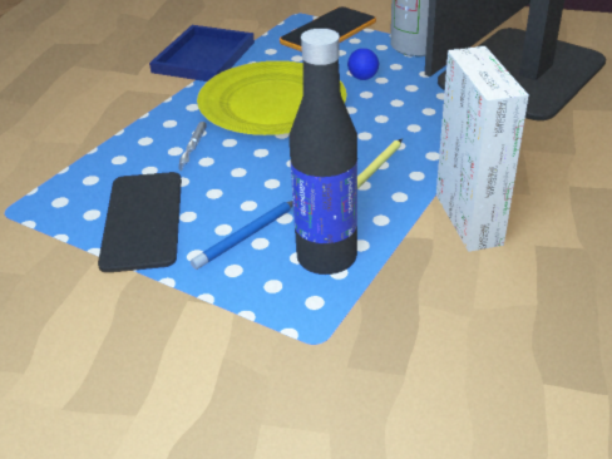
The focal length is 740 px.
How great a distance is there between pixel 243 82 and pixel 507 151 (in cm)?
44.7

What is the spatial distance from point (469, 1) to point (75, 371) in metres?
0.54

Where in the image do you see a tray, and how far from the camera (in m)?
(202, 53), 1.069 m

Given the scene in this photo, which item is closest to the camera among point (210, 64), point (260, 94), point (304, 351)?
point (304, 351)

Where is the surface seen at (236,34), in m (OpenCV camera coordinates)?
(-0.102, -0.288, 1.091)

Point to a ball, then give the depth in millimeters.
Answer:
(363, 64), 969 millimeters

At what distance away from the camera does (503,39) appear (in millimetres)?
1061

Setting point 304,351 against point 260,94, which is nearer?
point 304,351

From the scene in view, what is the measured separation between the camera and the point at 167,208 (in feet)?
2.57

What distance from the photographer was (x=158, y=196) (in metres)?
0.80

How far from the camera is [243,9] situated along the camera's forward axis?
119.3cm

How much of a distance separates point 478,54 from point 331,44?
0.577 ft

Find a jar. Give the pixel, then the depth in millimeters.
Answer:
(410, 0), 991 millimeters

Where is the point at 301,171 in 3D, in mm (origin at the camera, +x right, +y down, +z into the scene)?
(-4, -51, 638)

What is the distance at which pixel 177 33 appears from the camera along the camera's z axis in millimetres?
1130

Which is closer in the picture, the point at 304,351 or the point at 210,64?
the point at 304,351

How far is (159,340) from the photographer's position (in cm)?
65.5

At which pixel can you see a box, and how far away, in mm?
(479, 146), 647 mm

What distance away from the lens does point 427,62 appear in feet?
2.51

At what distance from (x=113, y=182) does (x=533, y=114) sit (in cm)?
50.7

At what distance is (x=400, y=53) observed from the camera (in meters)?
1.06
